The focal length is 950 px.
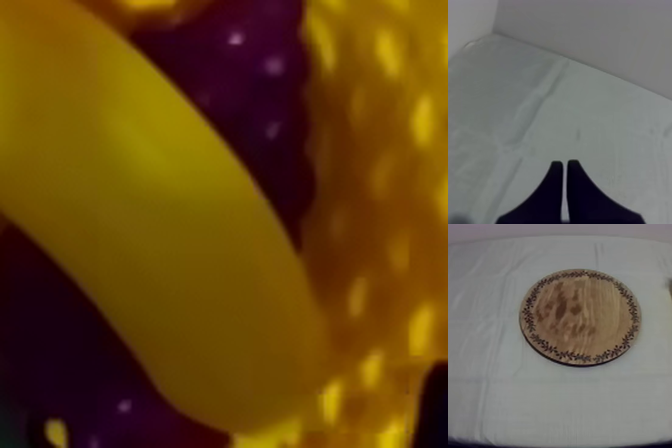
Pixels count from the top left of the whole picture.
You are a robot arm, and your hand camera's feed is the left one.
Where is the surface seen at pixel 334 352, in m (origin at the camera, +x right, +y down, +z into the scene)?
(0.027, 0.031, 0.231)

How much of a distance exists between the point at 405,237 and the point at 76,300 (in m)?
0.07

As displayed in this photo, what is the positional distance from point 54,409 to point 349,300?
0.246 feet

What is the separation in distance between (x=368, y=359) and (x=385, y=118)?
0.06m

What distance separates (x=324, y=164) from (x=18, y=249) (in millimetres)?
79

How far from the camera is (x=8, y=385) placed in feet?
0.69

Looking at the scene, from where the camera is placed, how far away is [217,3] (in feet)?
0.68

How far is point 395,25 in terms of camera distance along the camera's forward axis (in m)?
0.20

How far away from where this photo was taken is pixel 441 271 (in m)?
0.20

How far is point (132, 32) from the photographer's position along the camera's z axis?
0.22 metres

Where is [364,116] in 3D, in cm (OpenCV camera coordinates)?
(3.3, -2.5, 22.1)

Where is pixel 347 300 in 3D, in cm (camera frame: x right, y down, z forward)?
(3.0, 1.8, 22.7)

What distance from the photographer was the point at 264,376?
6.65 inches

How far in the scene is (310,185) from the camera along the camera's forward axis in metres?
0.21

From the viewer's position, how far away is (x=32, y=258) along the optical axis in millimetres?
197

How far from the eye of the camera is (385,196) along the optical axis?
0.22 m
